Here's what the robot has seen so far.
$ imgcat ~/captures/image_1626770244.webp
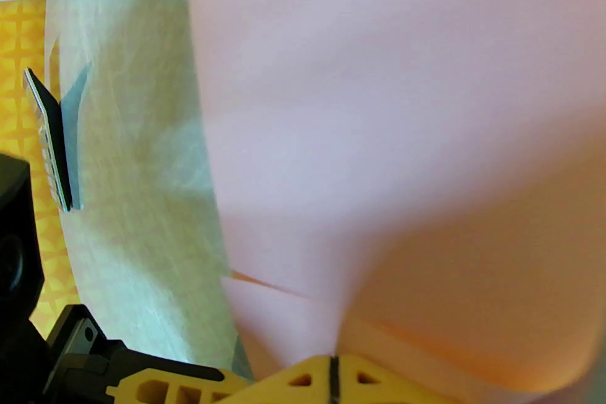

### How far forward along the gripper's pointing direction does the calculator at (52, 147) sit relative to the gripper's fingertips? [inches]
11.5

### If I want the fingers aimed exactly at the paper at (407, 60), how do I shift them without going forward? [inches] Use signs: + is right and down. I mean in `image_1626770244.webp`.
[+0.4, -2.6]

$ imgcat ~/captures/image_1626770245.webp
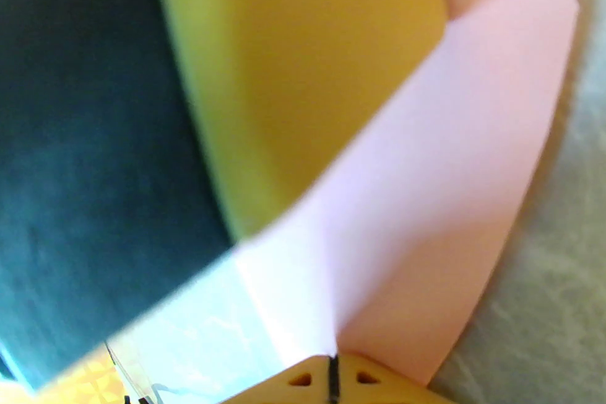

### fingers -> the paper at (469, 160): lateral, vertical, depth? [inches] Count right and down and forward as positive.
[+0.7, -2.3, -0.2]

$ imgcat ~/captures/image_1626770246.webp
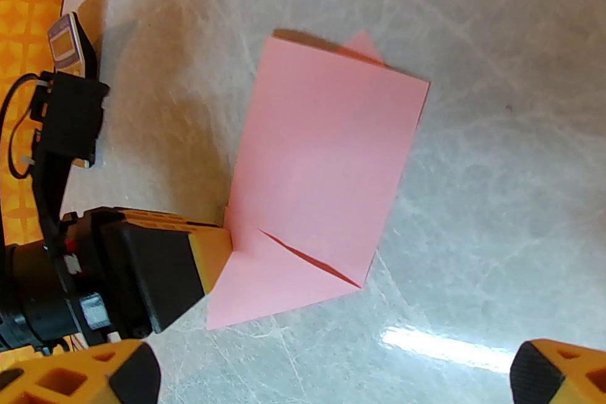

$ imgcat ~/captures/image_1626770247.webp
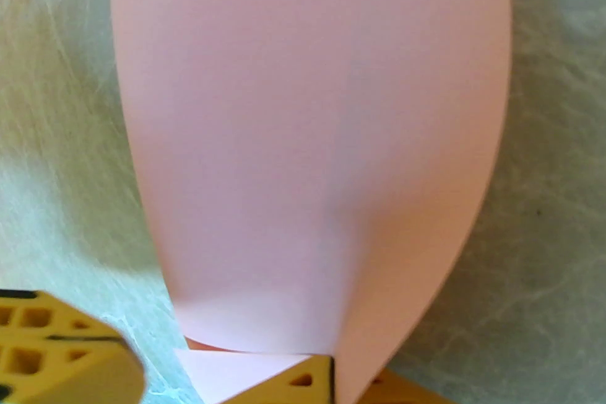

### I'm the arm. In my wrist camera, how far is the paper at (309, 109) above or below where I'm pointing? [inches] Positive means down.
-2.2

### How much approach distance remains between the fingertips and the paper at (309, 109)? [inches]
0.7

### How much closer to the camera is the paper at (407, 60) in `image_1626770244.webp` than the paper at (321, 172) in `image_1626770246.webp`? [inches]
5.1

